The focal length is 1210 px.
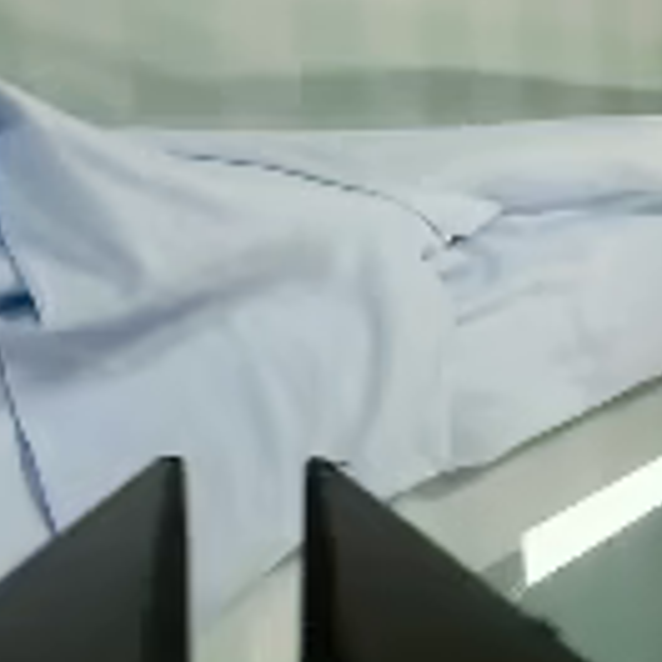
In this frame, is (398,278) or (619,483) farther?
(619,483)

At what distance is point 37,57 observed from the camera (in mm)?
317

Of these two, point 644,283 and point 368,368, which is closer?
point 368,368

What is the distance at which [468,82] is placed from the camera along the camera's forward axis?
0.49 metres

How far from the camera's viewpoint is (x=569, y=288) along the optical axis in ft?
1.85

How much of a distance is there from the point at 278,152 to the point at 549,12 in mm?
204

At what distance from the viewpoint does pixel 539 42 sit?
1.763 ft

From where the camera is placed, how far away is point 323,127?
41.7cm

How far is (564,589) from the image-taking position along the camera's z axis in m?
0.58

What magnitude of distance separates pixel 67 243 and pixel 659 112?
1.359 feet

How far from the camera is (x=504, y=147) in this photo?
1.671ft

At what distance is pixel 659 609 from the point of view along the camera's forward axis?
68.2cm

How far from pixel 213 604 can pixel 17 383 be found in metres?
0.11

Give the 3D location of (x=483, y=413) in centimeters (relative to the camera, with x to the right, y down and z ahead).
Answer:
(6.4, 3.5, 51.1)

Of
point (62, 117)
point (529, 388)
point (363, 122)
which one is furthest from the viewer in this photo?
point (529, 388)

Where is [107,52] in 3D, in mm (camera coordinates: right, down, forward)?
(-63, -79, 337)

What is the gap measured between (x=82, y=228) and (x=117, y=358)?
4.0 centimetres

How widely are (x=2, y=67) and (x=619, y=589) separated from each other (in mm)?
451

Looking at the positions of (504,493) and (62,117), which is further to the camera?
(504,493)

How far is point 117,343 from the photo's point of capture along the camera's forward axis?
1.131 feet

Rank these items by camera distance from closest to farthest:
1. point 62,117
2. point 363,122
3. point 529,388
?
point 62,117
point 363,122
point 529,388

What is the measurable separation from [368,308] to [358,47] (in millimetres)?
94

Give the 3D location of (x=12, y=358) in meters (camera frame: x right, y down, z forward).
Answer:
(-0.084, 0.007, 0.315)
